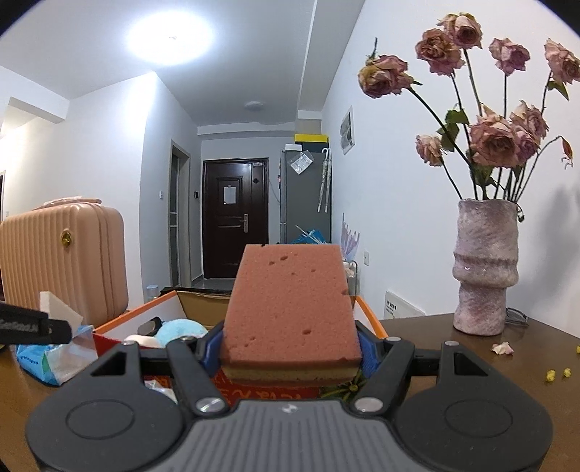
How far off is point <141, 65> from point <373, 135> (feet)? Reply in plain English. Around 8.3 feet, point to point.
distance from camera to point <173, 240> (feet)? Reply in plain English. 11.4 feet or so.
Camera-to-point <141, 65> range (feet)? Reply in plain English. Close to 6.4 feet.
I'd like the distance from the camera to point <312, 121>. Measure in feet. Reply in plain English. Its depth is about 11.0 feet.
